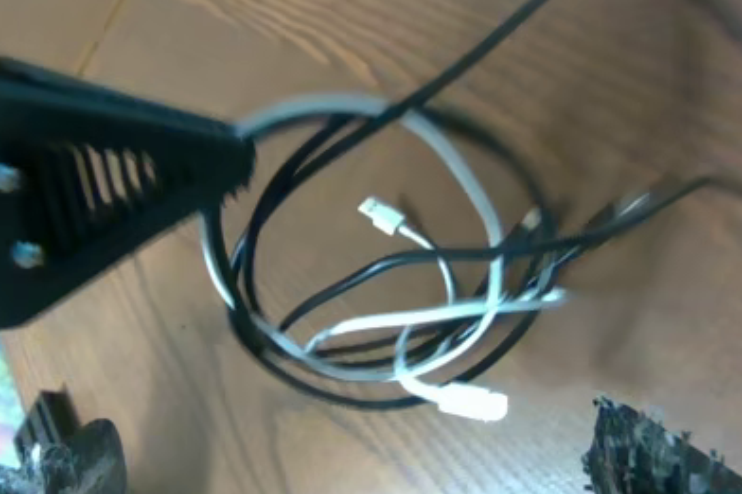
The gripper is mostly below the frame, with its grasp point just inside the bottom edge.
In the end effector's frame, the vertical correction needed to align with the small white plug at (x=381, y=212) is 6.4 cm down.
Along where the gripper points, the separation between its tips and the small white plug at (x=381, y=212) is 29.4 cm.
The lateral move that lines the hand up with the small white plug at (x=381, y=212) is 2.4 cm to the right.
